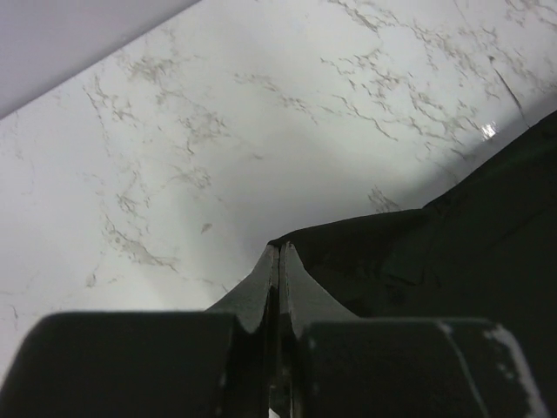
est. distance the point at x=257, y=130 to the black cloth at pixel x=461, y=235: 19.1 cm.
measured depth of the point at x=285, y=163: 30.0 cm.
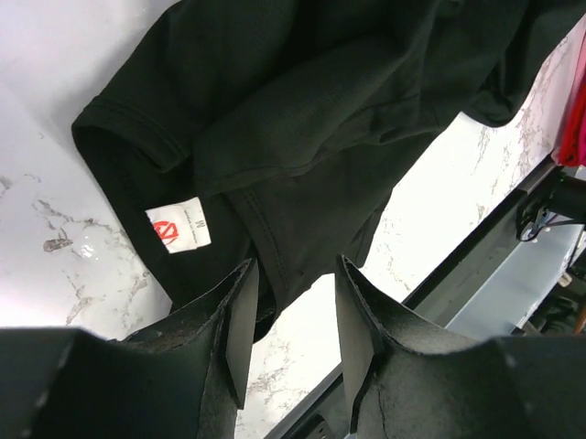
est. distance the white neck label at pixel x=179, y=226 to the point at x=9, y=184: 7.1 cm.
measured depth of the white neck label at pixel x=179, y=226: 18.4 cm.
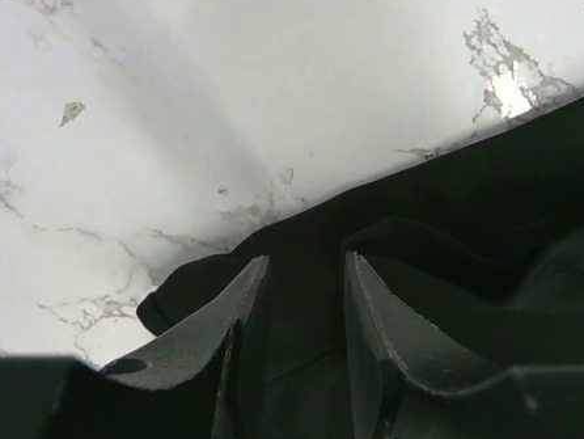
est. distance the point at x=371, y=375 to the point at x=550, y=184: 12.8 cm.
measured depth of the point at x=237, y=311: 10.4 cm.
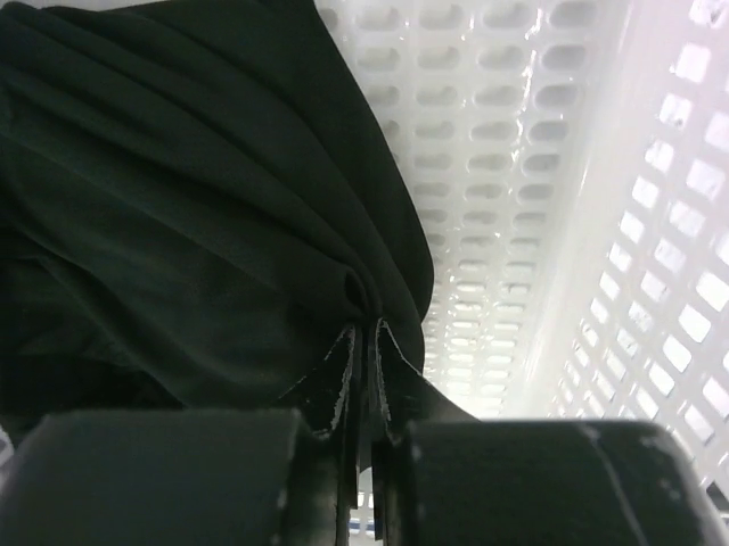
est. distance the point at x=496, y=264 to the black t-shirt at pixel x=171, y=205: 10.6 cm.
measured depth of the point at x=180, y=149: 11.8 cm.
